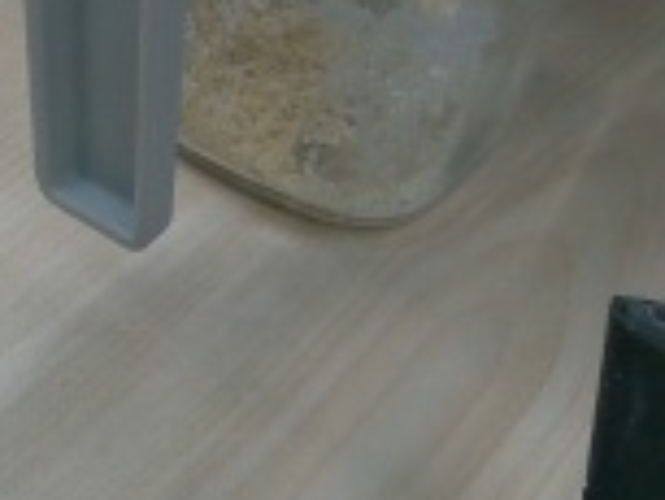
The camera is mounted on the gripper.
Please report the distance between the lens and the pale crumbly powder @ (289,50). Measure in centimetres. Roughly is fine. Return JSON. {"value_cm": 15}
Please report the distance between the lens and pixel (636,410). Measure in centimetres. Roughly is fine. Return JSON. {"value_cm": 9}
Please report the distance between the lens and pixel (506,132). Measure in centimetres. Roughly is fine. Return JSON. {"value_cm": 20}
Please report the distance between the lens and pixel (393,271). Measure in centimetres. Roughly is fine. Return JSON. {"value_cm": 17}
